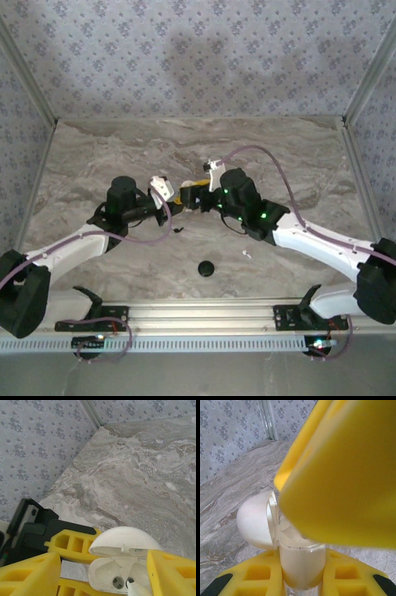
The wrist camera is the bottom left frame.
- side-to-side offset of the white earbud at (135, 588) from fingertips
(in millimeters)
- 18 mm to the right
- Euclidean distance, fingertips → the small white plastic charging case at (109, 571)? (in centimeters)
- 1.7 cm
